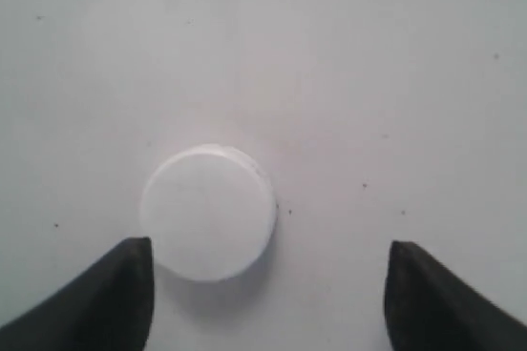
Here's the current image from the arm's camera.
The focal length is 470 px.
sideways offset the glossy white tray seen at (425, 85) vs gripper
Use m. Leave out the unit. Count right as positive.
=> 0.049
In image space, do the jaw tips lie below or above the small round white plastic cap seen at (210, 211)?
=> below
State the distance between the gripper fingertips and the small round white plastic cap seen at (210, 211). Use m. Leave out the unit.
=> 0.040
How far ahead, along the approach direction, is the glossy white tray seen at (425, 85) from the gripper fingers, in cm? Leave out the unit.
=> 5.0
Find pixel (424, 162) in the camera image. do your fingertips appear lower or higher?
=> lower
